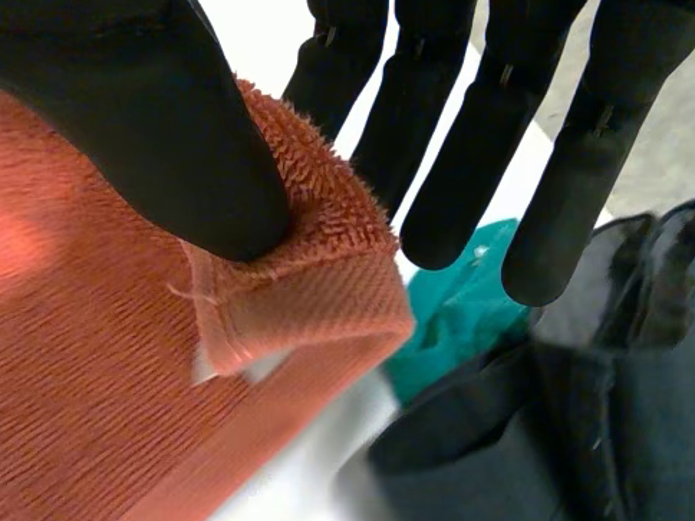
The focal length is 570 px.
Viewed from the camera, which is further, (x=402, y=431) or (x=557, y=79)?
(x=557, y=79)

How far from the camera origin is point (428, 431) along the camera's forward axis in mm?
200

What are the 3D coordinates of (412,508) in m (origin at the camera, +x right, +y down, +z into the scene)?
(0.020, 0.076, 0.169)

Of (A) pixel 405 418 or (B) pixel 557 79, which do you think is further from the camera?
(B) pixel 557 79

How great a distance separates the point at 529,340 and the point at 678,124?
15.55 inches

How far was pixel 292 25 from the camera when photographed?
0.37m

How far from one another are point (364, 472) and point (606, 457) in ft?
0.31

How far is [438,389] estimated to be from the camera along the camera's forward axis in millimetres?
212

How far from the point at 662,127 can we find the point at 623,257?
30.1cm

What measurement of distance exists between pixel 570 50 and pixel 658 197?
6.39 inches

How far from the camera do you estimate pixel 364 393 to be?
0.24 m

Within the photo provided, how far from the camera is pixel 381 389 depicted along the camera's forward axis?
245 mm

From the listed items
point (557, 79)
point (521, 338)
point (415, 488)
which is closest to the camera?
point (415, 488)

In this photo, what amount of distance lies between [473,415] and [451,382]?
0.053ft

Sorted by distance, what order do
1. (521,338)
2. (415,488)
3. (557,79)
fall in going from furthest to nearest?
(557,79) > (521,338) > (415,488)

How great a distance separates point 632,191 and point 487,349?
0.40 meters

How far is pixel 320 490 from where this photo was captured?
0.673ft

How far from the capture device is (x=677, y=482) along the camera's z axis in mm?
158

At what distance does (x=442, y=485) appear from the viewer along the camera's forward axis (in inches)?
6.51

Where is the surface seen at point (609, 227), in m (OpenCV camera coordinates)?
(0.145, -0.018, 0.310)

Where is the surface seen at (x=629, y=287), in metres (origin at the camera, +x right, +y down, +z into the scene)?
(0.125, 0.012, 0.248)

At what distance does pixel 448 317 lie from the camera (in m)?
0.26
